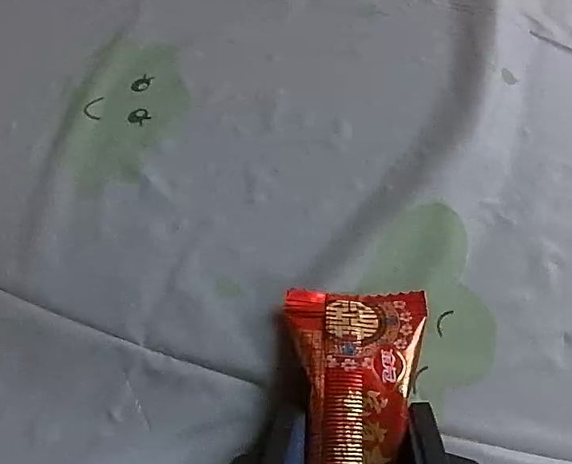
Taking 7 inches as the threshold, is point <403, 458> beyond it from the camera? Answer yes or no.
No

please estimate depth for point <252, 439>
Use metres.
0.118 metres

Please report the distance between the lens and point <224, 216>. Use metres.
0.144 metres

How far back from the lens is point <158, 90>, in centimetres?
16.4 centimetres

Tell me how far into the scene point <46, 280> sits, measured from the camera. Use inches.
5.3 inches

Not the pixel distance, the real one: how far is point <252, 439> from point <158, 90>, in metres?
0.118 metres

